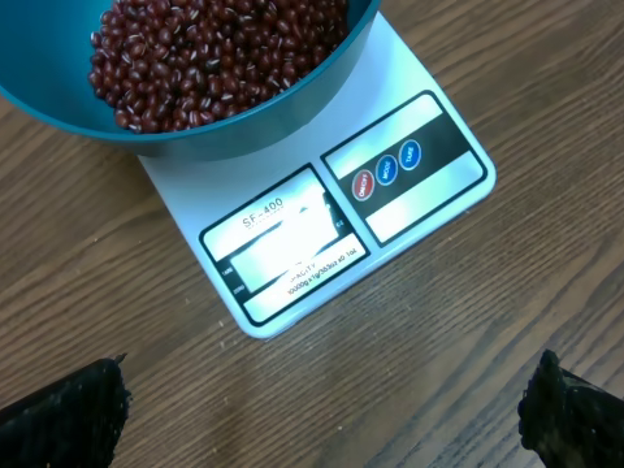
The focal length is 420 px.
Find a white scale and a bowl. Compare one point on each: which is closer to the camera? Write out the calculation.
White scale: pixel (298, 213), depth ≈ 21.2 cm
Bowl: pixel (24, 38), depth ≈ 17.4 cm
Comparison: 17.4 < 21.2
Closer to the camera: bowl
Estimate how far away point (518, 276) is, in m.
0.217
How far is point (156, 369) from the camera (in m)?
0.218
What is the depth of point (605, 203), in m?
0.223
